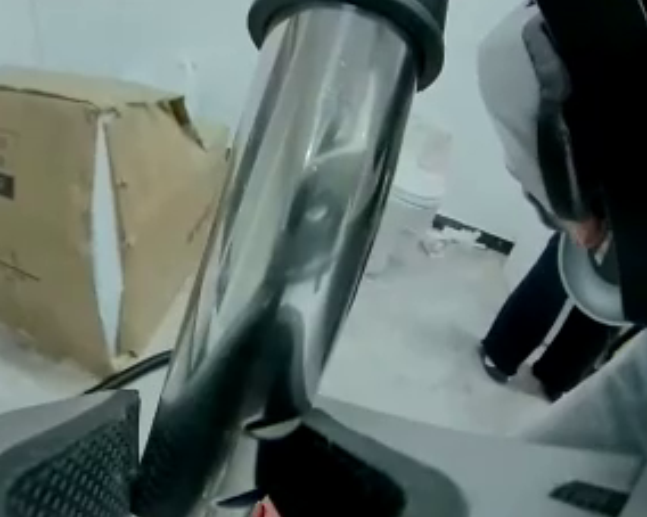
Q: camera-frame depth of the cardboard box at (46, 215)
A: 43.0 centimeters
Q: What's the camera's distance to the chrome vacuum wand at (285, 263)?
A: 8.7 centimeters
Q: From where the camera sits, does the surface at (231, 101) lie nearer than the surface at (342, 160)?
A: no
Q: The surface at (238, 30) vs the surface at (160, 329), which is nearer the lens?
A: the surface at (160, 329)
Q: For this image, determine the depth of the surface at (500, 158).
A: 179.3 centimeters
